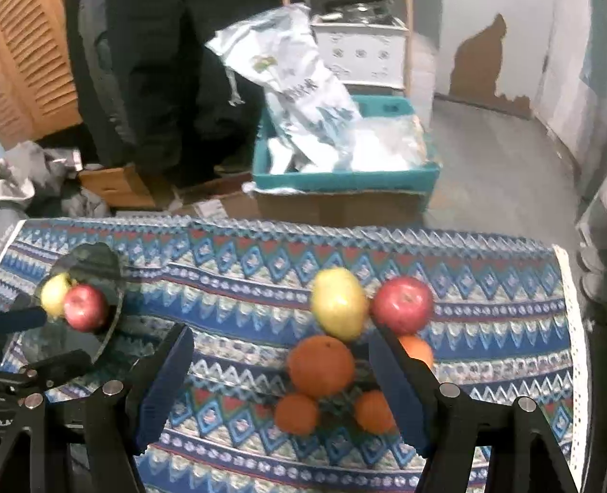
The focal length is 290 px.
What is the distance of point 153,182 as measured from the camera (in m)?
0.889

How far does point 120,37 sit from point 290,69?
0.353 meters

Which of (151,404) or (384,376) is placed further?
(384,376)

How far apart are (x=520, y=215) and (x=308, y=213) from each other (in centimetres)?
83.9

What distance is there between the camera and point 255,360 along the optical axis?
1.045 feet

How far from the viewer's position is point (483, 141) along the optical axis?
1127mm

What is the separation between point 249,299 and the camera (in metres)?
0.361

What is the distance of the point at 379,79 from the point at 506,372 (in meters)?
0.669

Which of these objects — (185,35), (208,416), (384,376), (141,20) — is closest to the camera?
(384,376)

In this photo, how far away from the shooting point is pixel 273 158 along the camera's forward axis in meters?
0.593

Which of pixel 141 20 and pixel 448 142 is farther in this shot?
pixel 448 142

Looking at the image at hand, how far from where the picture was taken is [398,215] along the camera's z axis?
0.595 metres

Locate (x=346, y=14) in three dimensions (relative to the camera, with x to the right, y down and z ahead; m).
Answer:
(0.127, -0.610, 0.592)

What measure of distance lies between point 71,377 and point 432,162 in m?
0.575

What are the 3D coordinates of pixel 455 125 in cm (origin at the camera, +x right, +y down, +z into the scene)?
(74.1, -57.9, 120.3)

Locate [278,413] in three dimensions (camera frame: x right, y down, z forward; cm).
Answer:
(-2.2, 16.2, 25.2)

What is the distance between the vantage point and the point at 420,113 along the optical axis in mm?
1012

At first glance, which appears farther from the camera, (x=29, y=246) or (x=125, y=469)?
(x=29, y=246)

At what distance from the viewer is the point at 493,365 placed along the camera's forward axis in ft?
0.937

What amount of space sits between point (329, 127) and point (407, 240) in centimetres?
29.0

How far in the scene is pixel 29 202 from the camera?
547 mm

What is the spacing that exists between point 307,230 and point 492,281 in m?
0.267

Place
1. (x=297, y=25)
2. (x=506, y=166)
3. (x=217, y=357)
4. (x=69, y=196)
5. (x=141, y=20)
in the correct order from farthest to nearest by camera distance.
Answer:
1. (x=506, y=166)
2. (x=69, y=196)
3. (x=297, y=25)
4. (x=141, y=20)
5. (x=217, y=357)
